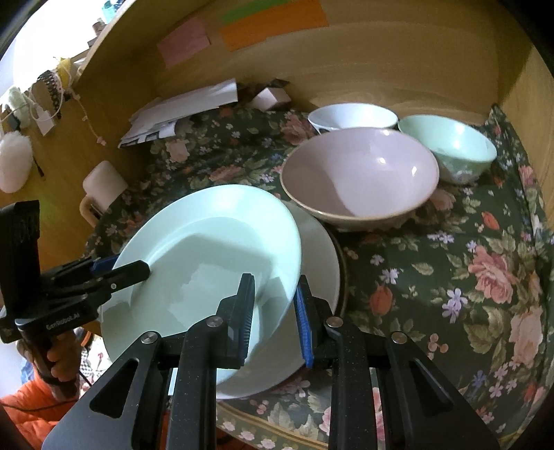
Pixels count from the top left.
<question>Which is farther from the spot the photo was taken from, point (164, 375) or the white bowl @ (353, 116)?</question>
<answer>The white bowl @ (353, 116), I'd say.</answer>
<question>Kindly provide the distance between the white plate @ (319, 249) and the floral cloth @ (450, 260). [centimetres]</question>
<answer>11.8 cm</answer>
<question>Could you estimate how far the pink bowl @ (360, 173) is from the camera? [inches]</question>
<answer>Close to 9.1 in.</answer>
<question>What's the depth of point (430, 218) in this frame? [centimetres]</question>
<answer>About 17.1 cm.</answer>
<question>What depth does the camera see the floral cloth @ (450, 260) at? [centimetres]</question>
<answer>The camera is 13.1 cm from the floral cloth @ (450, 260).</answer>
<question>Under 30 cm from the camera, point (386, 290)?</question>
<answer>Yes</answer>
